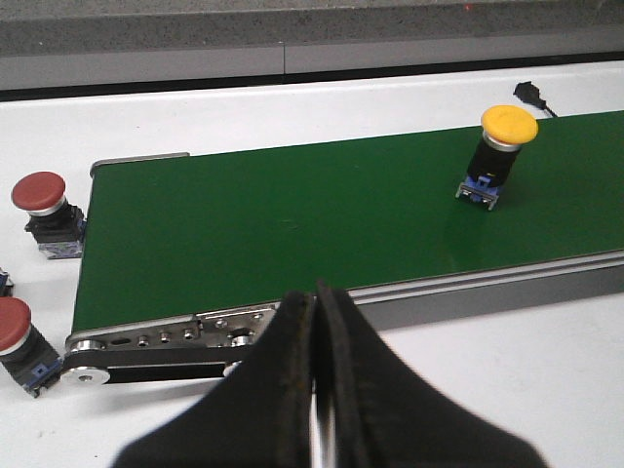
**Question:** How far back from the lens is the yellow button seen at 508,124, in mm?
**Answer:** Around 320 millimeters.

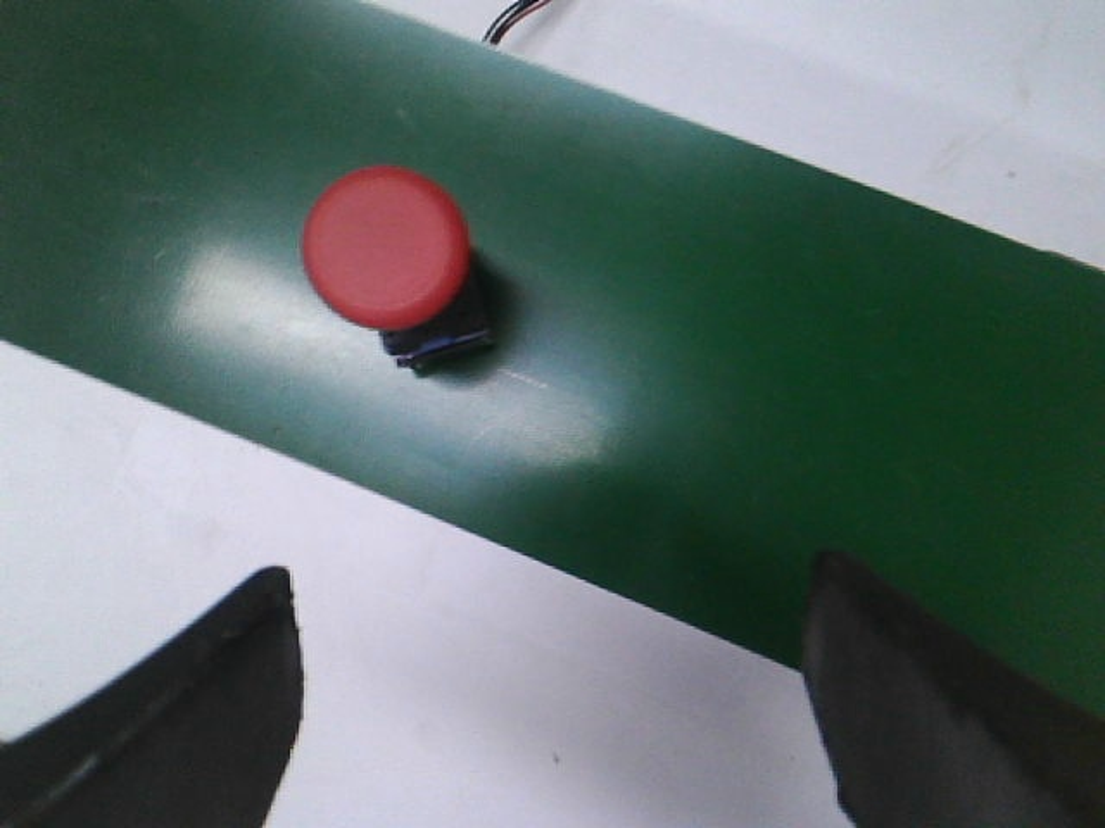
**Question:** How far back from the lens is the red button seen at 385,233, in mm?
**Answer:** Around 172 millimeters.

